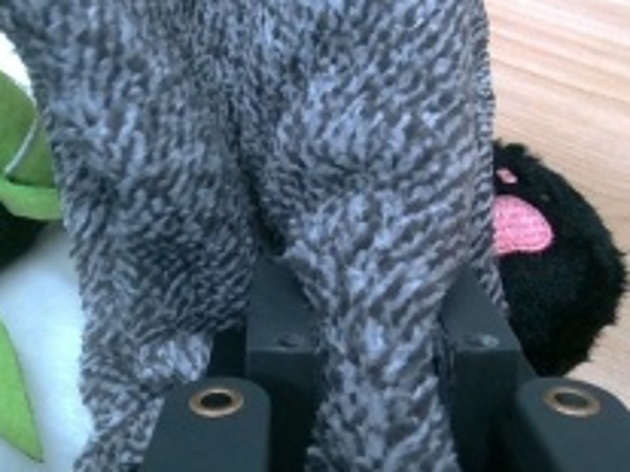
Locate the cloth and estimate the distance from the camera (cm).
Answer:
[266, 89], 9.2 cm

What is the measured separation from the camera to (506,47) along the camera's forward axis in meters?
0.284

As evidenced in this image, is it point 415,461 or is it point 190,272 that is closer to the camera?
point 415,461

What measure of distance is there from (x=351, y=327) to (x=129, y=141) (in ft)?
0.124

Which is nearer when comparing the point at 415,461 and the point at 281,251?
the point at 415,461

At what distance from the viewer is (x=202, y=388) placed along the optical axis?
0.073 m

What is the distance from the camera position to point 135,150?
0.285 ft

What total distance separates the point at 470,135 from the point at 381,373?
33 mm

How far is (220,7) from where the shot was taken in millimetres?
94

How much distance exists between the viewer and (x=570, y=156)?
9.56 inches

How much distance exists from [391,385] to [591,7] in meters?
0.266

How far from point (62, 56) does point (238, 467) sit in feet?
0.185

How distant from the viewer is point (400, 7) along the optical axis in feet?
0.279

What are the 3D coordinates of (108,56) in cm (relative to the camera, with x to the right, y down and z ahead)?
(-2.7, -2.3, 8.5)

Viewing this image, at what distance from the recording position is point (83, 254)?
94mm

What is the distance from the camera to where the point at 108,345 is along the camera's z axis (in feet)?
0.309

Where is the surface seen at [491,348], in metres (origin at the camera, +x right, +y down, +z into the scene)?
(0.020, 0.013, 0.076)
